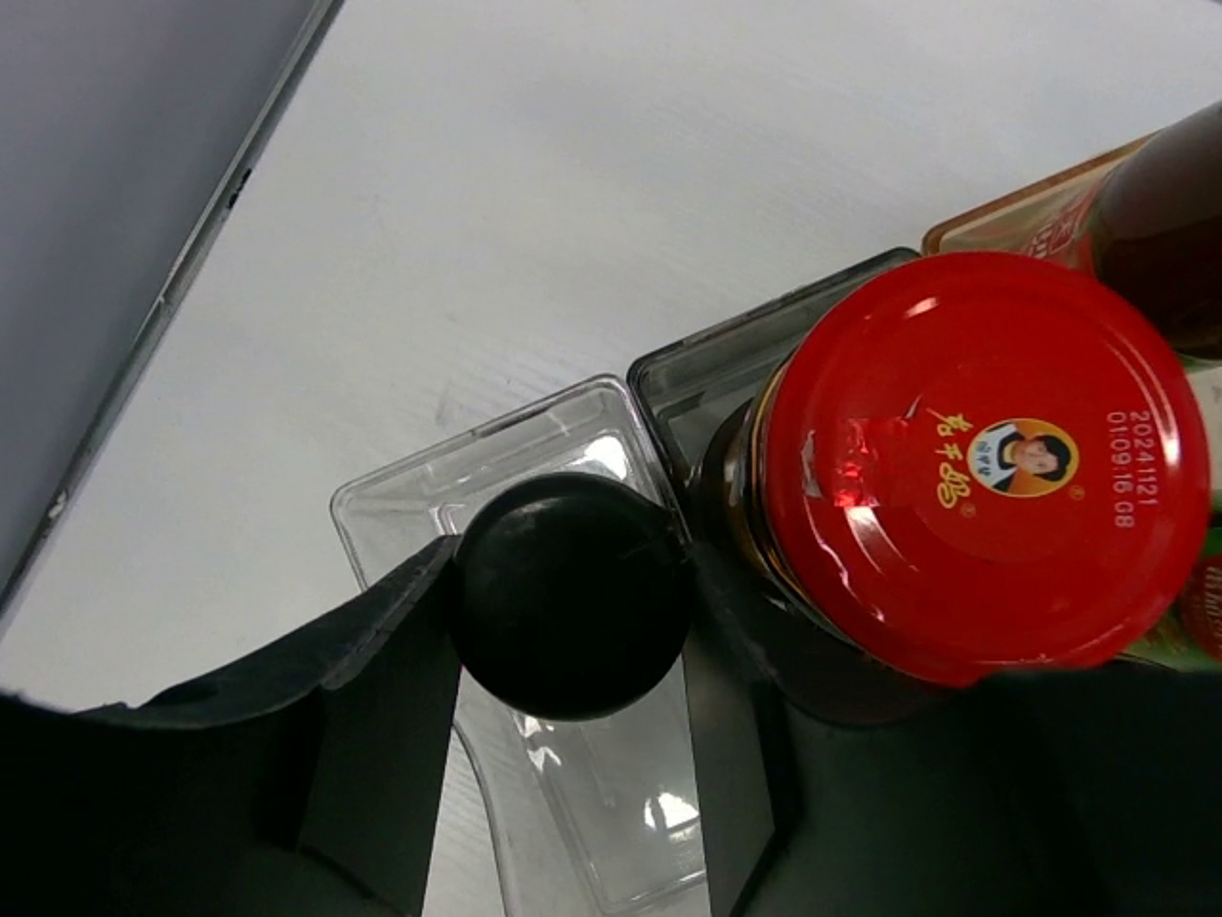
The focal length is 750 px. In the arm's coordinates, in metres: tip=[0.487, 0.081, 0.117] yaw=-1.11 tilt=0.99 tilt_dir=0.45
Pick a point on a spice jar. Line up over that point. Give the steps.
Spice jar: at (965, 476)
Spot straight below the gripper: (574, 555)
Gap right in the image ≈ 0.057 m
Gap up in the image ≈ 0.012 m
Image right, in the arm's axes = (cos(yaw), sin(yaw)) = (cos(-1.11), sin(-1.11)) = (0.445, -0.896)
Image up, in the arm's axes = (-sin(yaw), cos(yaw)) = (0.896, 0.445)
Move = gap right · image right + gap up · image up = 0.057 · (0.445, -0.896) + 0.012 · (0.896, 0.445) = (0.036, -0.046) m
New position = tip + move = (0.487, 0.081) + (0.036, -0.046) = (0.523, 0.035) m
Distance to move = √(0.036² + (-0.046)²) = 0.058 m
Lined up before the move (within 0.02 m)? 0.058 ≥ 0.02, so no
